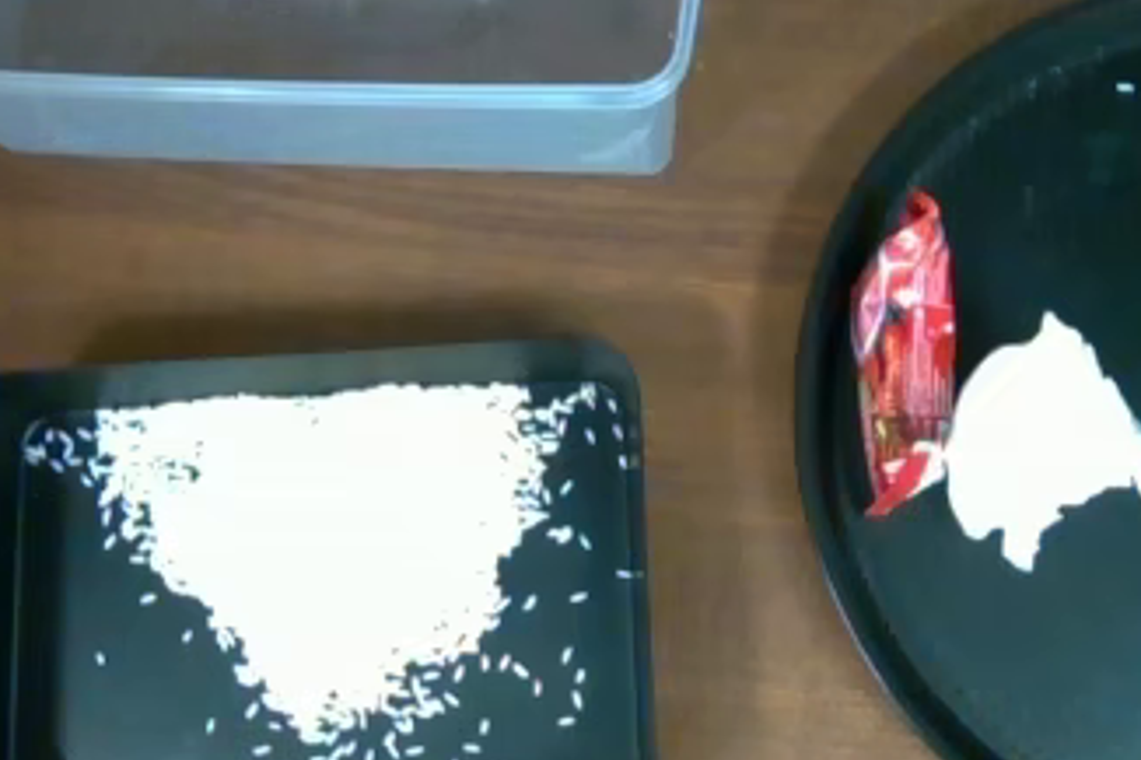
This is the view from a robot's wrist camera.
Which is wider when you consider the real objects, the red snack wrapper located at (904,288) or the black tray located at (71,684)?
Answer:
The black tray
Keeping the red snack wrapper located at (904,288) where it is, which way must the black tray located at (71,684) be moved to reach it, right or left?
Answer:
Right
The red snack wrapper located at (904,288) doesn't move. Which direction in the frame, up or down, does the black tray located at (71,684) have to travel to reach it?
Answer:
Up
